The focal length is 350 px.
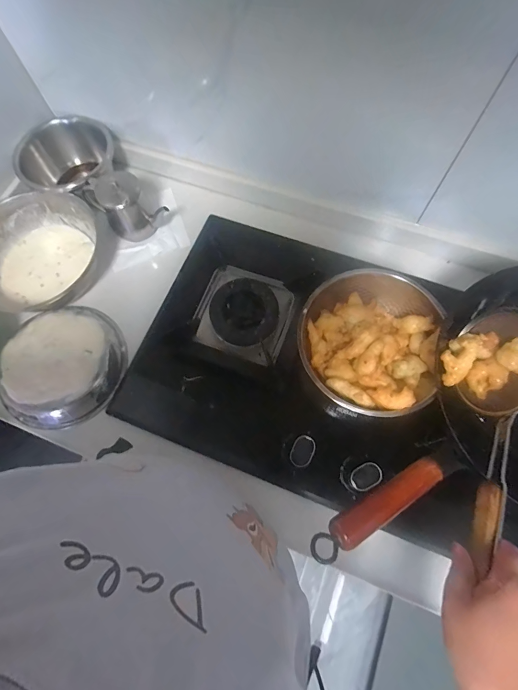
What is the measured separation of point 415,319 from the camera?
22.46 inches

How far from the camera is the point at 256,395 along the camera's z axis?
602 millimetres

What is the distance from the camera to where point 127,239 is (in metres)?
0.714

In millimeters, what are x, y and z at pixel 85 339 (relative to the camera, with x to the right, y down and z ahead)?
(-302, -10, 609)

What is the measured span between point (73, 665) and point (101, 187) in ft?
2.212

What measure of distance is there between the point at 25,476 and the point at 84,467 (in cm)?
5.1

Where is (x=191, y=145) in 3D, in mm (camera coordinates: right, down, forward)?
(-134, -395, 693)

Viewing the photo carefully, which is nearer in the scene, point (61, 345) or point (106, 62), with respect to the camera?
point (61, 345)

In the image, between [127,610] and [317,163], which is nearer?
[127,610]

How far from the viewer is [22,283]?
68.6cm

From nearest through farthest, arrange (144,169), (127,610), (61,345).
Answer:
1. (127,610)
2. (61,345)
3. (144,169)

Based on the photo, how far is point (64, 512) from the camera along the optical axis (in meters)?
0.235

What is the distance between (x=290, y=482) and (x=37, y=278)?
1.992 ft

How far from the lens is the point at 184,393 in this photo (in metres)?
0.614

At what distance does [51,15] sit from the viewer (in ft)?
1.926

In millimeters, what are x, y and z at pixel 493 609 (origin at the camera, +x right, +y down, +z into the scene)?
(181, 204, 271)

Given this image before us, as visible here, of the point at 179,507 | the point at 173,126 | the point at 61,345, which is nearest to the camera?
the point at 179,507

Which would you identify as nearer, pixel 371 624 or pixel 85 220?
pixel 85 220

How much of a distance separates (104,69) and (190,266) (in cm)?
43.4

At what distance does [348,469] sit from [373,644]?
37.42 inches

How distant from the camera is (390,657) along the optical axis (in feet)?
3.346

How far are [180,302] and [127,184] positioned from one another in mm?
233

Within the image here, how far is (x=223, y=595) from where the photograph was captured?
244mm
